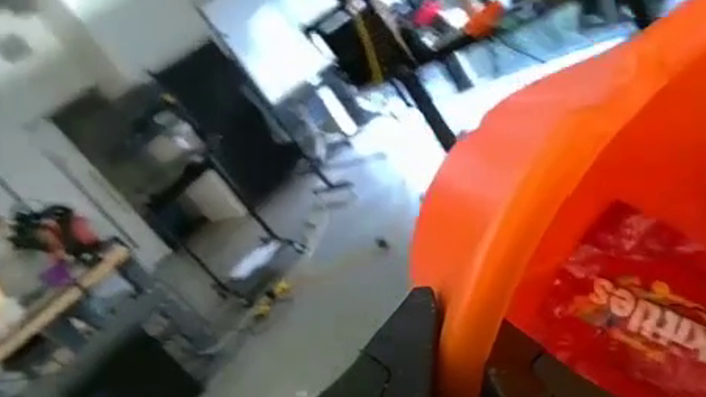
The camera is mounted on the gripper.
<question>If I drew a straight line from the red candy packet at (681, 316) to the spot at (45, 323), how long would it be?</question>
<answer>2.97 meters</answer>
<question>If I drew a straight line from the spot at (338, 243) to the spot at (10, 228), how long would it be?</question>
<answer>1.94 meters</answer>
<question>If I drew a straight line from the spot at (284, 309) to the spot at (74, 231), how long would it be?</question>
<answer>1.36 meters</answer>
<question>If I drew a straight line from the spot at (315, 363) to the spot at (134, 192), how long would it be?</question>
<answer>1.81 meters</answer>
